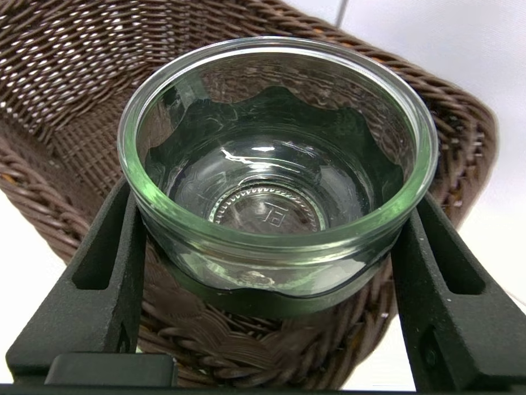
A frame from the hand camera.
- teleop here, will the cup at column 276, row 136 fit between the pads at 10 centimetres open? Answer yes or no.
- yes
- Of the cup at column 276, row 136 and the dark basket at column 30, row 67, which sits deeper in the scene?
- the dark basket
